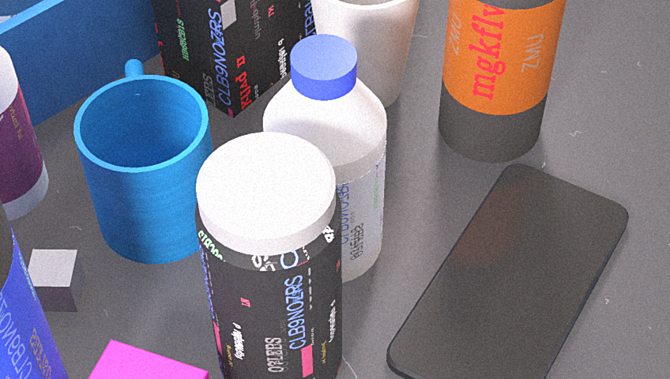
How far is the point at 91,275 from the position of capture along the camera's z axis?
1.913 ft

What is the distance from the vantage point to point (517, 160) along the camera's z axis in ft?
2.076

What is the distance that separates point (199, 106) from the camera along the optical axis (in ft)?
1.836

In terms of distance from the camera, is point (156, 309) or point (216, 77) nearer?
point (156, 309)

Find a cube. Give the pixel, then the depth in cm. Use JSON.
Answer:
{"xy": [57, 279], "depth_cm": 55.4}

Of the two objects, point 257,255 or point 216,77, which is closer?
point 257,255

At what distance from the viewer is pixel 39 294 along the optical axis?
557 millimetres

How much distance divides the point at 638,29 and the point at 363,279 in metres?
0.264

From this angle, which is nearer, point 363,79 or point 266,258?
point 266,258

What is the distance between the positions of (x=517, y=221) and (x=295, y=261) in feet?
0.631

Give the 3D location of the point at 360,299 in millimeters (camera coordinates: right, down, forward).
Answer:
(13, 57, 572)

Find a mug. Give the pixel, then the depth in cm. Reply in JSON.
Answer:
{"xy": [142, 137], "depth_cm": 60.3}

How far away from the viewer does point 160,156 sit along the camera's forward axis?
2.025 ft

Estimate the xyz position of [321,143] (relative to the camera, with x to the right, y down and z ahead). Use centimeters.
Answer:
(-0.6, -2.1, 50.2)

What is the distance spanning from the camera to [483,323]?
55.3 centimetres

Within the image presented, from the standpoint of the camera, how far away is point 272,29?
63.9cm

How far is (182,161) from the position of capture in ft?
1.762

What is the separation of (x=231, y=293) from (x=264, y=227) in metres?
0.045

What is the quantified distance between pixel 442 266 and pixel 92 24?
0.247 meters
